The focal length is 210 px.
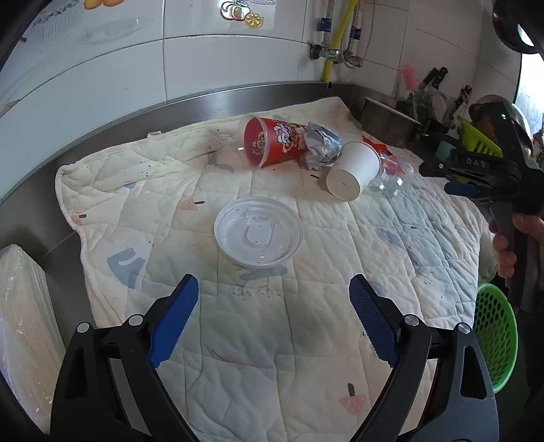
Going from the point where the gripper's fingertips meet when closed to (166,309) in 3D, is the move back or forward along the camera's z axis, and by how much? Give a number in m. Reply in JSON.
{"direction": "back", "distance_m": 0.054}

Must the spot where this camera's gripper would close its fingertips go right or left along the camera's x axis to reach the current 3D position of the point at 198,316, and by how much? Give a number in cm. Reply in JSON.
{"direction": "left", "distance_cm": 6.8}

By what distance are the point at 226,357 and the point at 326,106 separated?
61.3 centimetres

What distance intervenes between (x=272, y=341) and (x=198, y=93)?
0.365m

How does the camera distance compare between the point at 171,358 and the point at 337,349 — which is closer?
the point at 171,358

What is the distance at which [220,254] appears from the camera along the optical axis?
0.708 ft

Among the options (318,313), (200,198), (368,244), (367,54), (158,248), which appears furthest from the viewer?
(367,54)

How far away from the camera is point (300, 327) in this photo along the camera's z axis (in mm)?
169

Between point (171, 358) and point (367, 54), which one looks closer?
point (171, 358)

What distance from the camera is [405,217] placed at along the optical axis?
28.5 centimetres

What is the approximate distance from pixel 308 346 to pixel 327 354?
0.72 inches

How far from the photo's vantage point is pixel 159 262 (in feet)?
0.643

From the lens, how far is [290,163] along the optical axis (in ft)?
1.166

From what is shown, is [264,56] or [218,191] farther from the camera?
[264,56]

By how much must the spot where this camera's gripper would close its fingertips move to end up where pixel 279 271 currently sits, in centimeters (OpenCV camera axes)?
(0.6, 1.8, 7.8)

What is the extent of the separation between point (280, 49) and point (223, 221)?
15.50 inches

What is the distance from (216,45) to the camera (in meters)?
0.252

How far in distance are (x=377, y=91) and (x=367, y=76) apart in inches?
2.61

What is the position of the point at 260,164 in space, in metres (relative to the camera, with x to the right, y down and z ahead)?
(-0.021, -0.086, 0.316)

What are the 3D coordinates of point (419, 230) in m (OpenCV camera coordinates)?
(0.226, 0.016, 0.268)

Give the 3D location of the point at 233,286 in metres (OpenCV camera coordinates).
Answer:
(-0.039, 0.064, 0.191)

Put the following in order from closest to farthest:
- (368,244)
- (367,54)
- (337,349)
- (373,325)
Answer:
(373,325) → (337,349) → (368,244) → (367,54)

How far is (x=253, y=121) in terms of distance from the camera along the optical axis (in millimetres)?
311

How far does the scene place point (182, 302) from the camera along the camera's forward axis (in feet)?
0.293

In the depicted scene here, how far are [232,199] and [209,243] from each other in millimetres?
79

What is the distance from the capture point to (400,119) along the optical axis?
1.404ft

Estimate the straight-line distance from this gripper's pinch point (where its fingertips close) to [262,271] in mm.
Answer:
80
